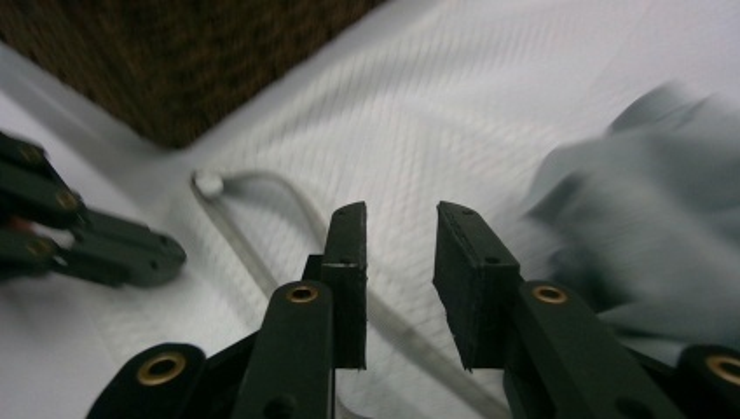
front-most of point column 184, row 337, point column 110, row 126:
Point column 184, row 337.
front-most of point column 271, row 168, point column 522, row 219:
Point column 522, row 219.
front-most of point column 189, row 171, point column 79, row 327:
Point column 79, row 327.
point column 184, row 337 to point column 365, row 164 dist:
4.7 inches.
